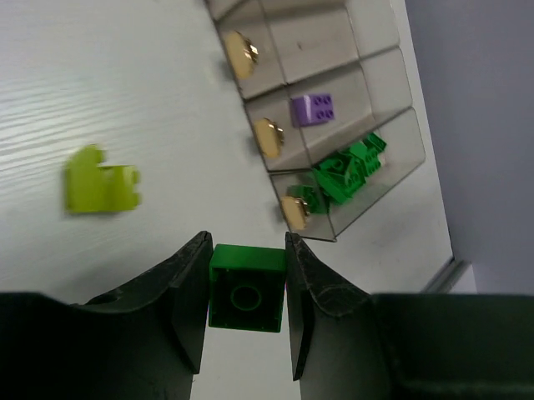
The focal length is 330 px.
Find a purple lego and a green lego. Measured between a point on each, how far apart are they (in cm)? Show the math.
Purple lego: pixel (312, 108), depth ~ 37.1 cm
Green lego: pixel (247, 275), depth ~ 13.5 cm
Gap in the image plane ~ 15.1 cm
Depth gap = 37.1 - 13.5 = 23.6 cm
Total distance = sqrt(gap in the image plane**2 + depth gap**2) = sqrt(15.1**2 + 23.6**2) = 28.0 cm
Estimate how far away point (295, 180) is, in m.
0.330
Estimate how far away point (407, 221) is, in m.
0.541
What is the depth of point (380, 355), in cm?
3.9
